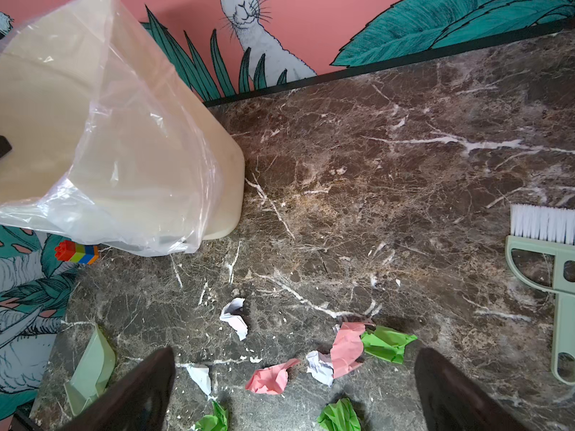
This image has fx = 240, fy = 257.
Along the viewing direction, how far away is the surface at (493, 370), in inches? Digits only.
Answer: 9.7
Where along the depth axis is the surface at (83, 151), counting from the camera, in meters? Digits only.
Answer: 0.210
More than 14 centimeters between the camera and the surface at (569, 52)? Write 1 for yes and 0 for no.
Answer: 1
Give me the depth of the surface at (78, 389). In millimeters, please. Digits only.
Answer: 501
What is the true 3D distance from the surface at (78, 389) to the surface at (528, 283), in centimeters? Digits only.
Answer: 78.5
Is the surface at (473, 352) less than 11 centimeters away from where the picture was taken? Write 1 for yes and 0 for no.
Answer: 0
